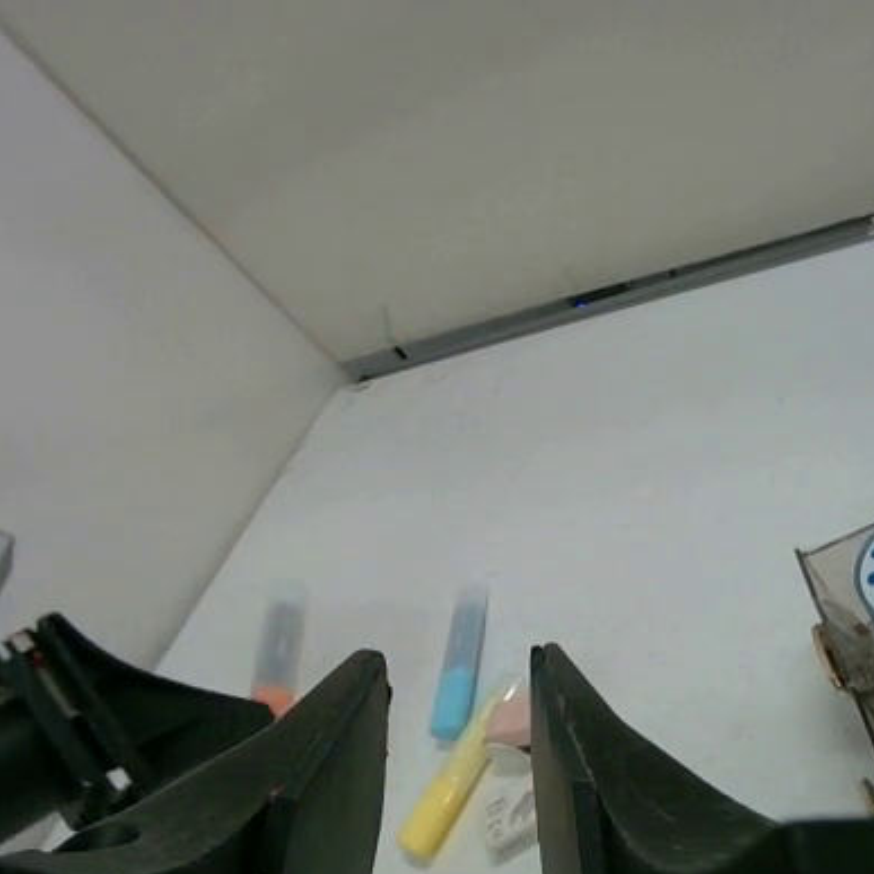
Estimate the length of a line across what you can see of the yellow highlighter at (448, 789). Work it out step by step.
True span ~ 8.1 cm
Endpoints: (410, 854), (487, 726)
Apparent span = sqrt((487 - 410)**2 + (854 - 726)**2) = 149 px
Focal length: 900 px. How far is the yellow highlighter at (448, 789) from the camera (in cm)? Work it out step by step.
Distance = focal length * true span / apparent span = 900 * 8.1 / 149 = 48.9 cm
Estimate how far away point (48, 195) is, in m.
0.826
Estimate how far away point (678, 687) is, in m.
0.468
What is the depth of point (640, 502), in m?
0.578
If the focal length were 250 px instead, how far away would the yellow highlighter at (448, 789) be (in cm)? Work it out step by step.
Distance = focal length * true span / apparent span = 250 * 8.1 / 149 = 13.6 cm
